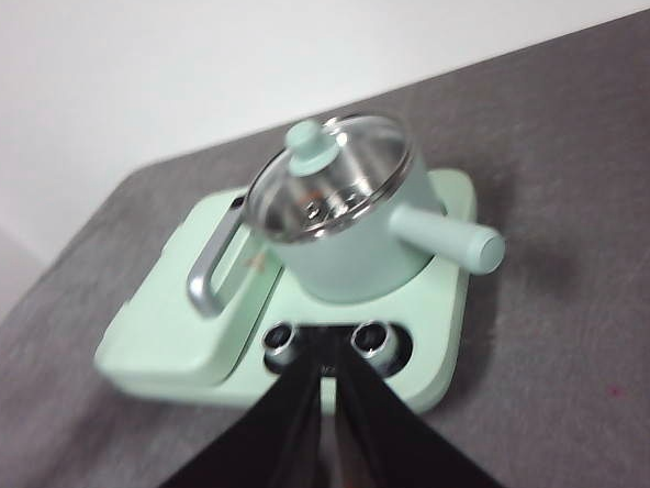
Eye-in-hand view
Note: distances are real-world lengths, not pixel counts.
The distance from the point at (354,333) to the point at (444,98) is 17.7 in.
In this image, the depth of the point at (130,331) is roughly 19.3 in.
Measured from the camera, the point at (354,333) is 14.8 in away.
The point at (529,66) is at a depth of 25.8 in.
